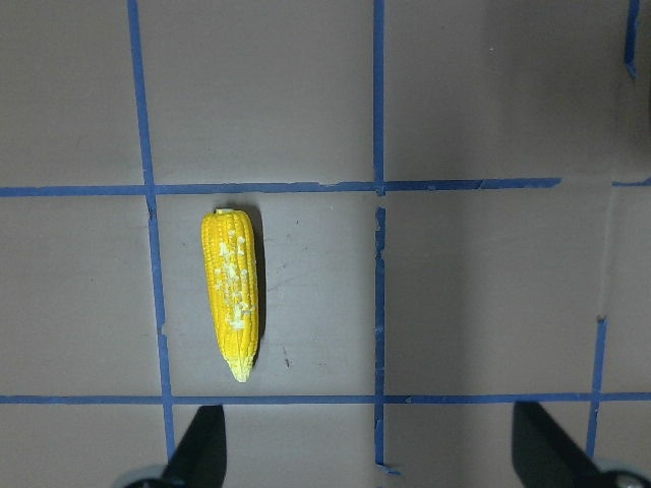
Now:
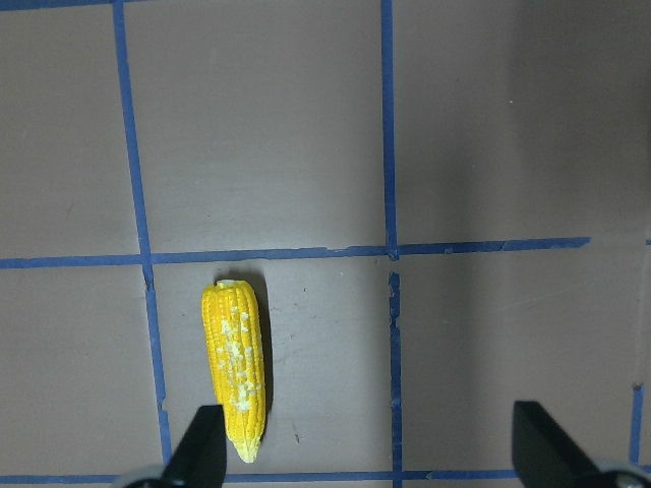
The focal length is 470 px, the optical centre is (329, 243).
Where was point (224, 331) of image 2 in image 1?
[222, 253]
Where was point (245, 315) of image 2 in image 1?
[242, 240]
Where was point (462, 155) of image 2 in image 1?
[446, 97]
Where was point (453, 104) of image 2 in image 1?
[438, 49]
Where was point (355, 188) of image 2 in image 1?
[346, 127]
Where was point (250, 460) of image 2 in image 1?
[243, 379]
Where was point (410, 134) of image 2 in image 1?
[398, 77]
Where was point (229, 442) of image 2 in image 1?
[223, 366]
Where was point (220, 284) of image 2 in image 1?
[219, 211]
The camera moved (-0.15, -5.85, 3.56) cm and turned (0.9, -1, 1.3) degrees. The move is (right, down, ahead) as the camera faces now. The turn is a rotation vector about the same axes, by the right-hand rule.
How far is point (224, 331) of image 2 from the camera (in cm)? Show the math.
Same point in image 1: (222, 253)
Lens distortion: small
With the camera's turn undone = (222, 253) rotated by (-0.9, 1, -1.3) degrees = (231, 263)
Shift in y = 263 - 331 = -68 px
Pixels from centre = 263 - 243 = 20 px
Depth = (focal length * move down - pixels from centre * move ahead) / shift = (470 * (-5.85) - 20 * 3.56) / (-68) = (-2749.5 - 71.2) / (-68) = -2820.7 / (-68) = 41.5 cm
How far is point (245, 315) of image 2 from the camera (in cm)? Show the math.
Same point in image 1: (242, 240)
Lens distortion: small
With the camera's turn undone = (242, 240) rotated by (-0.9, 1, -1.3) degrees = (250, 249)
Shift in y = 249 - 315 = -66 px
Pixels from centre = 249 - 243 = 6 px
Depth = (focal length * move down - pixels from centre * move ahead) / shift = (470 * (-5.85) - 6 * 3.56) / (-66) = (-2749.5 - 21.36) / (-66) = -2770.86 / (-66) = 42.0 cm
